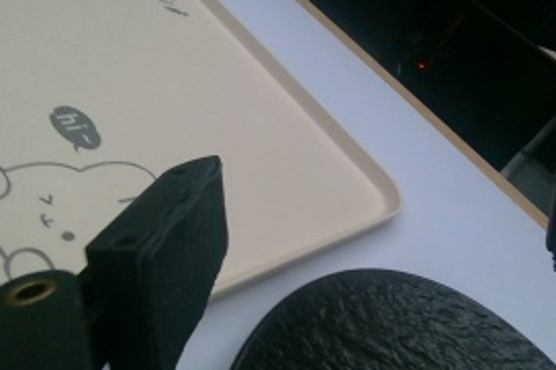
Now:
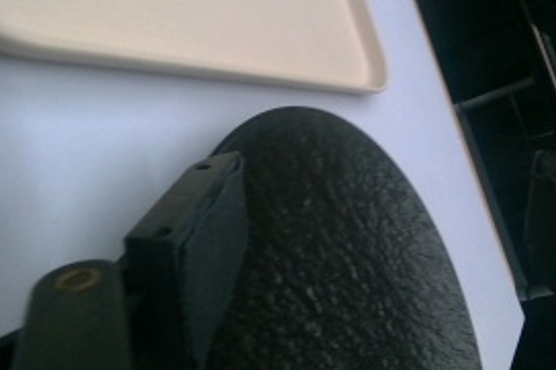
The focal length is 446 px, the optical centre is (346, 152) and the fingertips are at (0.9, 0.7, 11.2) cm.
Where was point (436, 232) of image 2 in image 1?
[513, 328]
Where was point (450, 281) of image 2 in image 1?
out of view
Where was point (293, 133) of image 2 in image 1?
[311, 311]
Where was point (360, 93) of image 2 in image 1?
[382, 223]
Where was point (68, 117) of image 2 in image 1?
out of view
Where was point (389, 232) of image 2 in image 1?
[455, 353]
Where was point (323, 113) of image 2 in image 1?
[338, 274]
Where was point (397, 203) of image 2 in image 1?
[455, 320]
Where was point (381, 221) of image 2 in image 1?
[442, 348]
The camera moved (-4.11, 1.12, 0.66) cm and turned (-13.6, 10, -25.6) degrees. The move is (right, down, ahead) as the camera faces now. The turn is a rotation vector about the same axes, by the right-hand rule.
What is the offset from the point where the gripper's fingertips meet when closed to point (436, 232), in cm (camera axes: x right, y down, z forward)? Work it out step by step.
Match in image 1: (513, 328)
Lens distortion: small
Without the rotation = (513, 328) rotated by (13.6, -10, 25.6) degrees = (363, 245)
Parallax in x = 363 - 436 = -73 px
Pixels from centre = 363 - 346 = 17 px
Depth = (focal length * move right - pixels from centre * move ahead) / parallax = (446 * (-4.11) - 17 * 0.66) / (-73) = (-1833.06 - 11.22) / (-73) = -1844.28 / (-73) = 25.3 cm
Right of the camera = (x - centre x) * depth / focal length = (436 - 346) * 25.3 / 446 = 5.1 cm
Down from the camera = (y - centre y) * depth / focal length = (232 - 152) * 25.3 / 446 = 4.5 cm
Offset = (right, down, depth) - fingertips = (5.1, 4.5, 25.3) - (0.9, 0.7, 11.2) = (4.2, 3.8, 14.1) cm
If I closed now, would that point be between the fingertips? no
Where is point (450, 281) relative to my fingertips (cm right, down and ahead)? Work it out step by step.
Match in image 1: out of view, so can't triangulate
Estimated depth: about 25.5 cm
Right of the camera = (x - centre x) * depth / focal length = (450 - 346) * 25.5 / 446 = 5.9 cm
Down from the camera = (y - centre y) * depth / focal length = (281 - 152) * 25.5 / 446 = 7.4 cm
Offset = (right, down, depth) - fingertips = (5.9, 7.4, 25.5) - (0.9, 0.7, 11.2) = (5.0, 6.7, 14.3) cm
If I closed now, would that point be between the fingertips? no
